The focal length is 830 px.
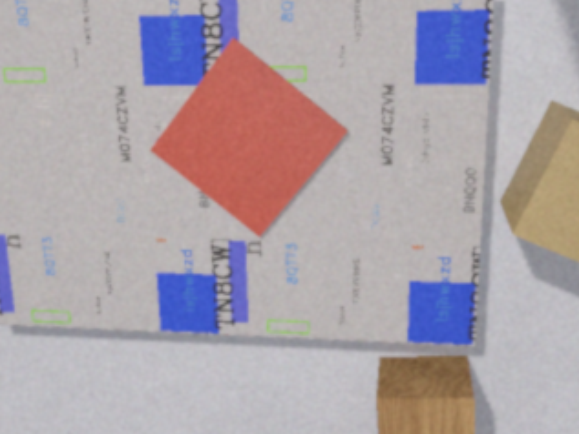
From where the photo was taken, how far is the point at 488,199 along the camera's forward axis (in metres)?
0.31

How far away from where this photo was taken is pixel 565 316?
0.32 m

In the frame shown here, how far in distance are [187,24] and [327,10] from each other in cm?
4.9

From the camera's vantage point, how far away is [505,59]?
292 millimetres

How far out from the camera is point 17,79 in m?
0.30

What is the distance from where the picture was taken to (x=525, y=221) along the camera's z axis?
267mm

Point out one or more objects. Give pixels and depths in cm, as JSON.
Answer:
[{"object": "tile", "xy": [247, 137], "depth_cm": 29.4}, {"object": "book", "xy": [161, 241], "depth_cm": 31.2}]

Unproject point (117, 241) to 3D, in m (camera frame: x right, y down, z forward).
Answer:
(-0.065, 0.009, 0.315)

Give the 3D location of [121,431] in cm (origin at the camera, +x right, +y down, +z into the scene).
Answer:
(-7.3, 9.3, 35.7)

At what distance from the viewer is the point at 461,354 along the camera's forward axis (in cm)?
32.5

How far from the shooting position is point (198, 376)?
344 millimetres

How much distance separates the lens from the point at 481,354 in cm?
32.4
